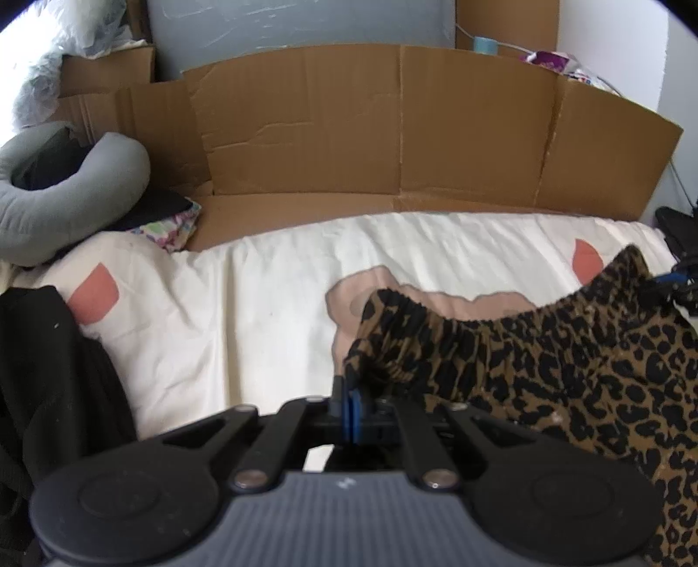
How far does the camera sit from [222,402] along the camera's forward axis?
21.0 cm

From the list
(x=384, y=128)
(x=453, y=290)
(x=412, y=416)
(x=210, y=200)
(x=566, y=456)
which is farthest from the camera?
(x=210, y=200)

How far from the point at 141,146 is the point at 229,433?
1.393ft

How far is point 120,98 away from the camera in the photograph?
0.985 ft

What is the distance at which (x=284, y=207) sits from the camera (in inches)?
16.81

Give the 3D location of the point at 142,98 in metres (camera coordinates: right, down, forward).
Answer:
(-0.285, -0.295, 0.316)

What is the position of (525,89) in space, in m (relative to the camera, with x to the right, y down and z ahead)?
(0.213, -0.260, 0.273)

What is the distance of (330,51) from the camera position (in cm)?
29.9

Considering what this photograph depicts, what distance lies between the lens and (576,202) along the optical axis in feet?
1.183

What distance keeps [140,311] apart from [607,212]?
0.611m

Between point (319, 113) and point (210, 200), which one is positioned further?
point (210, 200)

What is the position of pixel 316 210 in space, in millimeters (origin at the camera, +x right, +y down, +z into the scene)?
(-38, -129, 413)

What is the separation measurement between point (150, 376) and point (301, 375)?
4.90 inches

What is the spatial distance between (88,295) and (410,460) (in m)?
0.322

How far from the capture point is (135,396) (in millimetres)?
210

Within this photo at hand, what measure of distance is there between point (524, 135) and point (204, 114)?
16.72 inches

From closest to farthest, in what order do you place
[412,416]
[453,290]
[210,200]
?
[412,416] < [453,290] < [210,200]

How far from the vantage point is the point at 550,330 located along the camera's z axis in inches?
8.66

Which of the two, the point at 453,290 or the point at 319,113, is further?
the point at 319,113

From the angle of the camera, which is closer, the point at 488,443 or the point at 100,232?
the point at 488,443

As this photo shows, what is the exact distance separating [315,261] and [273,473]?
251 mm

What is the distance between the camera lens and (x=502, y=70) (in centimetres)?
26.5

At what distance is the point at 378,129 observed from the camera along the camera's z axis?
36.3 cm
